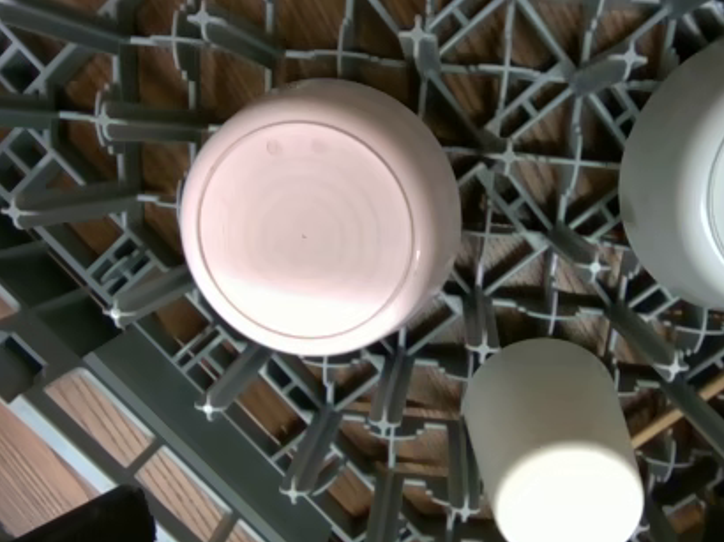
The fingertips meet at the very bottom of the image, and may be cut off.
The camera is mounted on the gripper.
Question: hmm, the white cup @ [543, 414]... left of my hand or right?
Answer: right

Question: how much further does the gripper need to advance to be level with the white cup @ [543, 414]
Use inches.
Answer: 4.5

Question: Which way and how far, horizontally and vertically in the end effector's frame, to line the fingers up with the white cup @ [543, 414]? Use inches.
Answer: right by 1.8, down by 2.4

